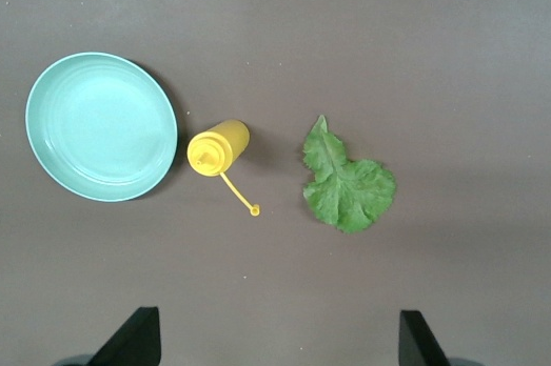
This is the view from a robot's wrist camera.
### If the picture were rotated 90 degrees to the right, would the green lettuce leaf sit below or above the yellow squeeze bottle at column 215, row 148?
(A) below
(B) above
A

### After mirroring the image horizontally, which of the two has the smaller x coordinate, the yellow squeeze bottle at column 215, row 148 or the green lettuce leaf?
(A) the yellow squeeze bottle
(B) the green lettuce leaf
B

